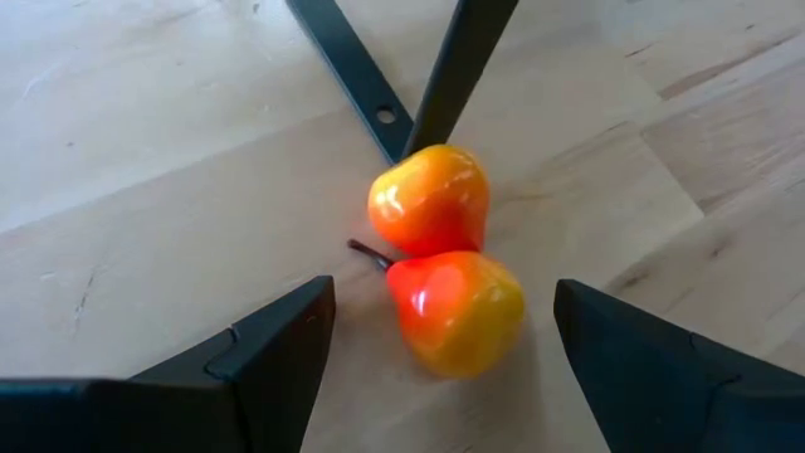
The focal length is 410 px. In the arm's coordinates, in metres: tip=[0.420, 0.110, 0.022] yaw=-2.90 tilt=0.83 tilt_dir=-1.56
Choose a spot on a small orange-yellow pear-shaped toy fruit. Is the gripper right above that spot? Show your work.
Small orange-yellow pear-shaped toy fruit: at (429, 195)
Going straight down, the gripper lands at: (442, 301)
Error right in the picture ≈ -0.010 m
Error up in the picture ≈ 0.019 m
Picture right, in the arm's axes = (cos(yaw), sin(yaw)) = (cos(-2.90), sin(-2.90)) = (-0.971, -0.239)
Picture up, in the arm's axes = (-sin(yaw), cos(yaw)) = (0.239, -0.971)
Move = error right * picture right + error up * picture up = -0.010 * (-0.971, -0.239) + 0.019 * (0.239, -0.971) = (0.014, -0.016) m
Target = tip + move = (0.420, 0.110) + (0.014, -0.016) = (0.434, 0.094) m
Distance to move = sqrt(0.014^2 + (-0.016)^2) = 0.021 m
Lined up (within 0.02 m)? 0.021 >= 0.02, so no
